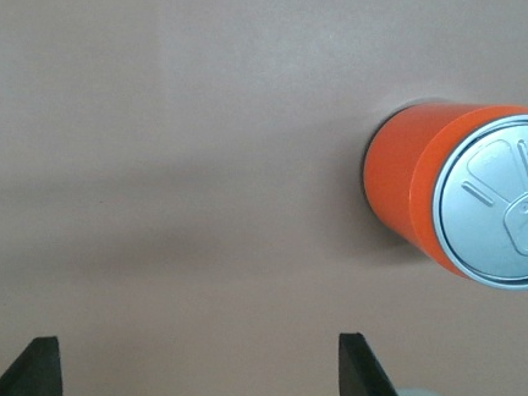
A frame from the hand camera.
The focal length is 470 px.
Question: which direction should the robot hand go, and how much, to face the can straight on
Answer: Right 25.7 centimetres and up 1.0 centimetres.

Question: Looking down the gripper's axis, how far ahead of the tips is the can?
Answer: Approx. 27.1 centimetres.

